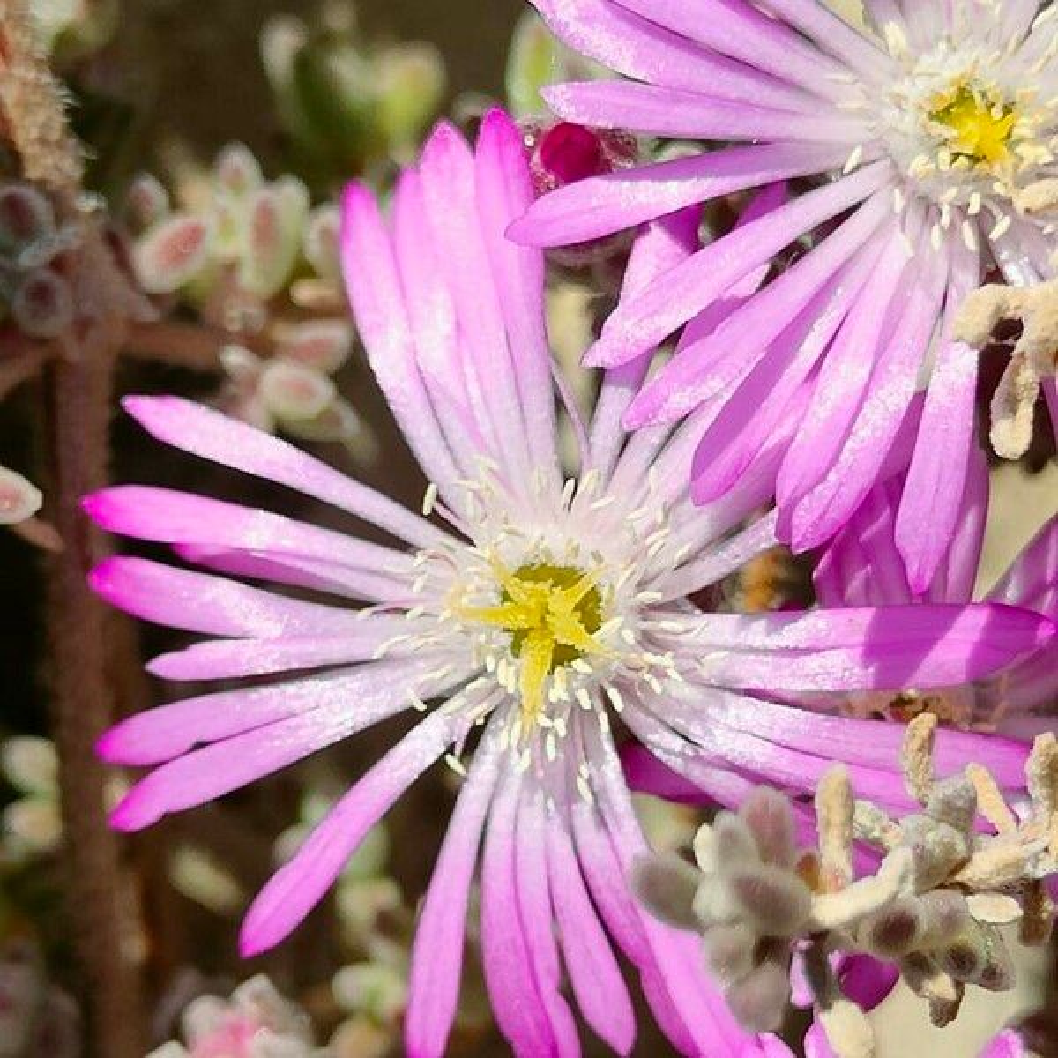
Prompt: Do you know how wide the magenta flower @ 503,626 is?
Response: 4.0 cm

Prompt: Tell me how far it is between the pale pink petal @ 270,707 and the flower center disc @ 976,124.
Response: 3.8 cm

